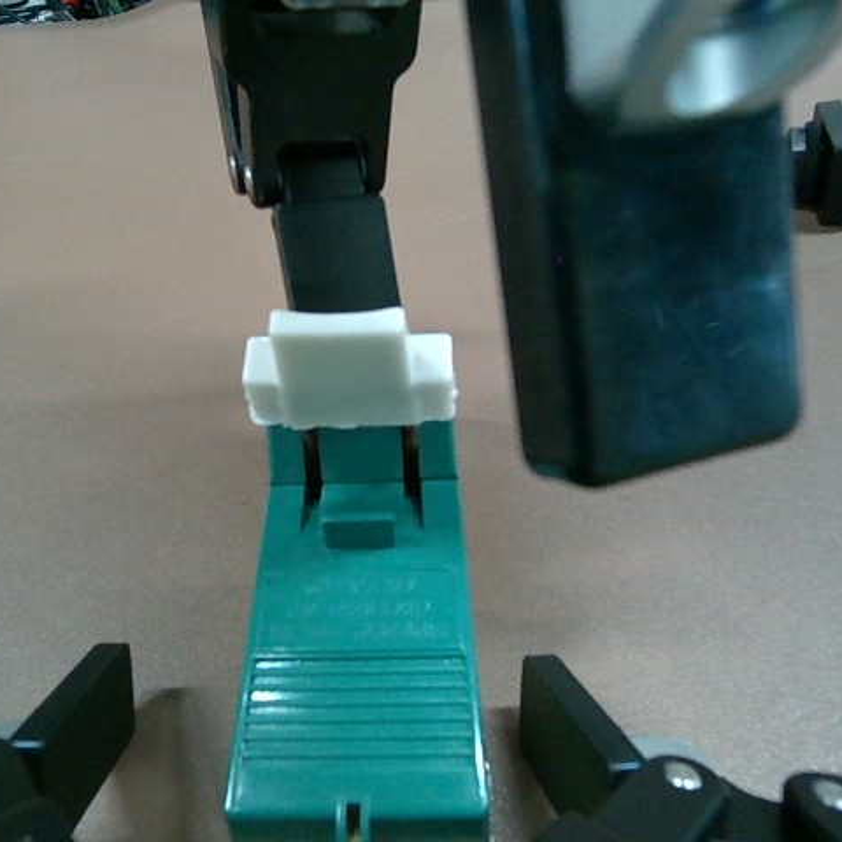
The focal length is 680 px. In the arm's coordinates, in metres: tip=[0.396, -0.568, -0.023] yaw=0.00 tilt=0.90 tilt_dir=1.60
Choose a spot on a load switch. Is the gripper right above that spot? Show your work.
Load switch: at (353, 686)
Spot straight below the gripper: (331, 685)
Gap right in the image ≈ 0.008 m
Gap up in the image ≈ -0.021 m
Image right, in the arm's axes = (cos(yaw), sin(yaw)) = (cos(0.00), sin(0.00)) = (1.000, 0.000)
Image up, in the arm's axes = (-sin(yaw), cos(yaw)) = (0.000, 1.000)
Move = gap right * image right + gap up * image up = 0.008 * (1.000, 0.000) + (-0.021) * (0.000, 1.000) = (0.008, -0.021) m
Target = tip + move = (0.396, -0.568) + (0.008, -0.021) = (0.404, -0.589) m
Length of the move = sqrt(0.008^2 + (-0.021)^2) = 0.022 m
Lined up (within 0.02 m)? 0.022 >= 0.02, so no
